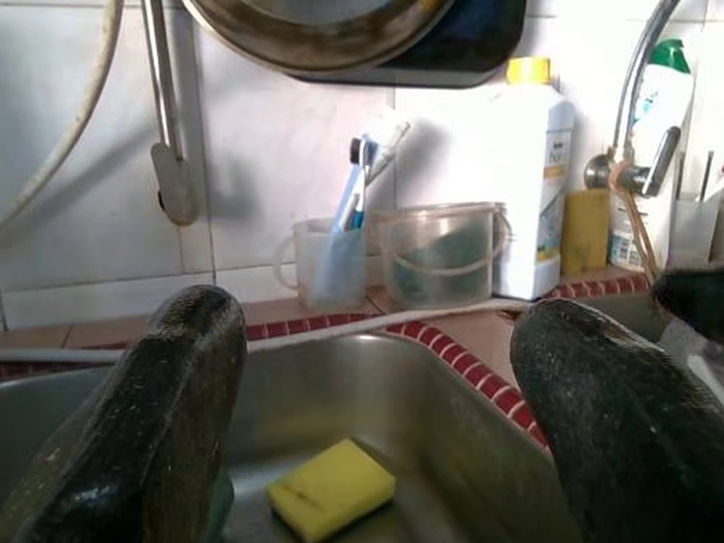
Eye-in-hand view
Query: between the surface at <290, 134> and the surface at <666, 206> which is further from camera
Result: the surface at <666, 206>
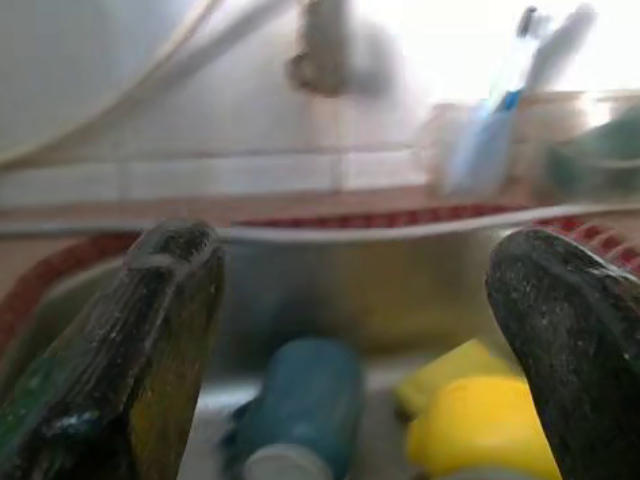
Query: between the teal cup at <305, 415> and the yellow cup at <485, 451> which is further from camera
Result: the teal cup
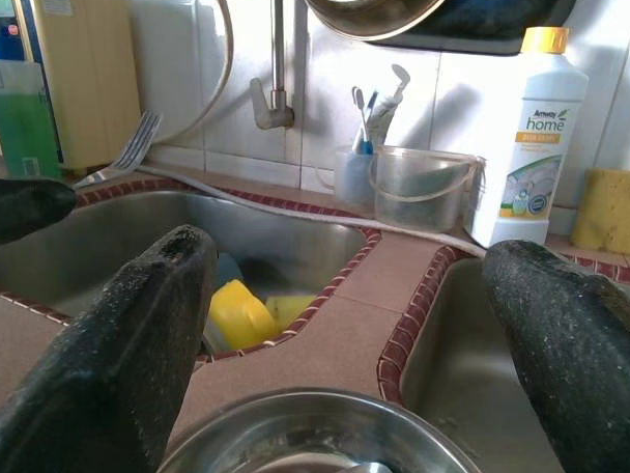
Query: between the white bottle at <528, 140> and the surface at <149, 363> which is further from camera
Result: the white bottle at <528, 140>
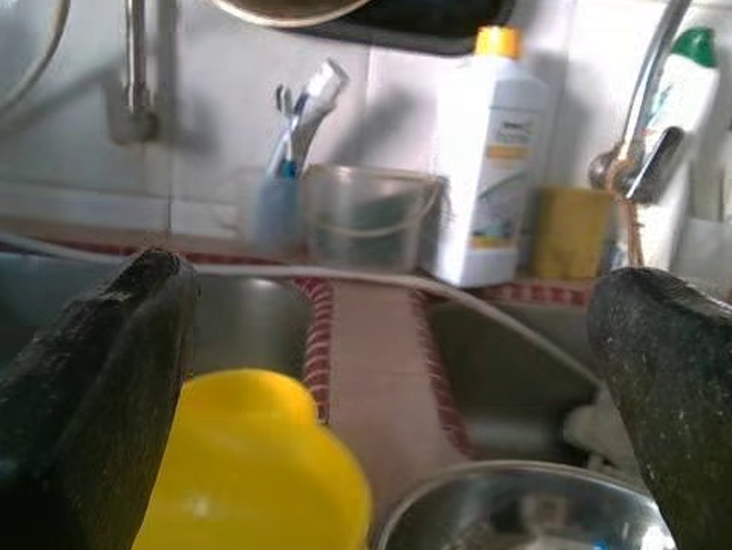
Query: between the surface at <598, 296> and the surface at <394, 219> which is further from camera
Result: the surface at <394, 219>
